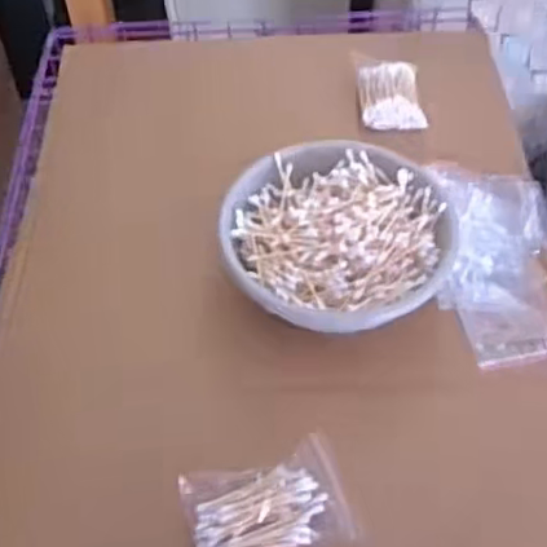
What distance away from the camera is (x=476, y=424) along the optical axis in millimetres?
569

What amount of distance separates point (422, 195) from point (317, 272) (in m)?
0.121

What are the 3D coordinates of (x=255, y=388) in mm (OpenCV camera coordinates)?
(-13, 86, 581)

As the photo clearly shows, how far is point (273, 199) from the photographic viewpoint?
0.667 meters

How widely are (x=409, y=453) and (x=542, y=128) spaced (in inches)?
28.92

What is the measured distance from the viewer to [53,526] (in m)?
0.506

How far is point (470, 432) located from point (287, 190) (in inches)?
9.93

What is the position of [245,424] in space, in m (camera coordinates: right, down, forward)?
(-0.020, 0.111, 0.568)

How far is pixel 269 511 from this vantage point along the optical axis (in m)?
0.532

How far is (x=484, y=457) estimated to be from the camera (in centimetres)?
56.0

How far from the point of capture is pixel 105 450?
53.4 cm

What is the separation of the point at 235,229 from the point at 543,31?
62.5cm

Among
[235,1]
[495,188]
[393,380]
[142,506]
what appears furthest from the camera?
[235,1]

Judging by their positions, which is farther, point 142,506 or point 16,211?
point 16,211

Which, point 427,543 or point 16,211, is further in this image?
point 16,211

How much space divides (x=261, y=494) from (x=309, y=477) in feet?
0.117

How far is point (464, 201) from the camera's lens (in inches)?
27.94

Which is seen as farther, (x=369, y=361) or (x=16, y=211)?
(x=16, y=211)

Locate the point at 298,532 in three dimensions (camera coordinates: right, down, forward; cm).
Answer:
(1.7, 17.8, 53.1)

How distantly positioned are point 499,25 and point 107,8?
78.9 centimetres

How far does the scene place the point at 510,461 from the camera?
555 millimetres

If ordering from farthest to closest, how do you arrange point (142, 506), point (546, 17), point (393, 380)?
point (546, 17), point (393, 380), point (142, 506)

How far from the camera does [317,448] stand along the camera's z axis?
54.5 cm
